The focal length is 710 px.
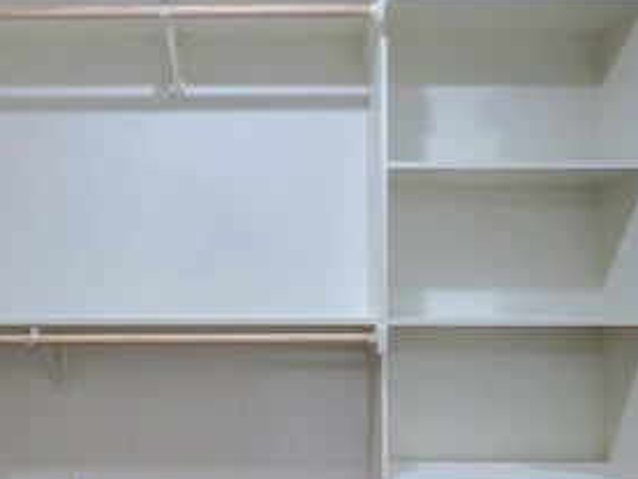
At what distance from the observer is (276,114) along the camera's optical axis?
2.48 metres

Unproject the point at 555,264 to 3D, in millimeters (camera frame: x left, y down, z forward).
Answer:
(-802, 97, 2529)

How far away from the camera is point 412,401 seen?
8.18 ft

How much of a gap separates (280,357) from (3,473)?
1.05 meters

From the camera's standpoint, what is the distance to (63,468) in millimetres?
2345

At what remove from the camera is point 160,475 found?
2.37m

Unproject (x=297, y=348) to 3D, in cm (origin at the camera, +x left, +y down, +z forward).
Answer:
(8, 38, 242)

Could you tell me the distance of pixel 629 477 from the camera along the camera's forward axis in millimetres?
2257

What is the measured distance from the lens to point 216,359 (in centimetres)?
240

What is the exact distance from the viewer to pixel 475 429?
97.8 inches

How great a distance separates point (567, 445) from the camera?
98.1 inches

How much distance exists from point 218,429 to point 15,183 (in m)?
1.10

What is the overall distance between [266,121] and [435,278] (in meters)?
0.80

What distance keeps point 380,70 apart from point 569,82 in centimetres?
75

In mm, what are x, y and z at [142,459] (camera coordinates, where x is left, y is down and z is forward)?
(620, 767, 2372)

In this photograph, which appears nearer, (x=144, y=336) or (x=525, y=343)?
(x=144, y=336)

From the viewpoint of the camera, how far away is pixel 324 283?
2.45m

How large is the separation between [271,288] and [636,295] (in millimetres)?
1150

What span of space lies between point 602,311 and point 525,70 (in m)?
0.86
